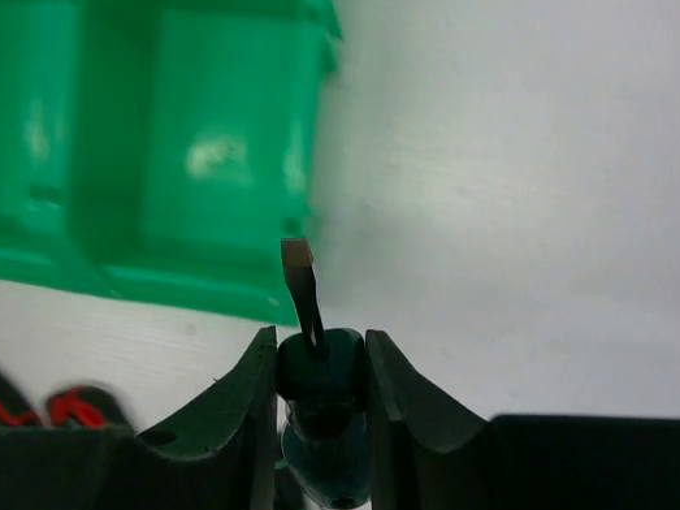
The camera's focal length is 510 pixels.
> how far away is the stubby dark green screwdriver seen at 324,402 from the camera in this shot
12.4 centimeters
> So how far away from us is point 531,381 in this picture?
29.1 centimeters
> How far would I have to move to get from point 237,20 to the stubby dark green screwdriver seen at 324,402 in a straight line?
24.1 centimeters
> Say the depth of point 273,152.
29.2 centimeters
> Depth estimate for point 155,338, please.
31.1 centimeters
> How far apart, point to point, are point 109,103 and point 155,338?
14.0 centimeters
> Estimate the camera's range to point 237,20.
28.7 centimeters
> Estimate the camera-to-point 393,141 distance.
28.8 centimeters
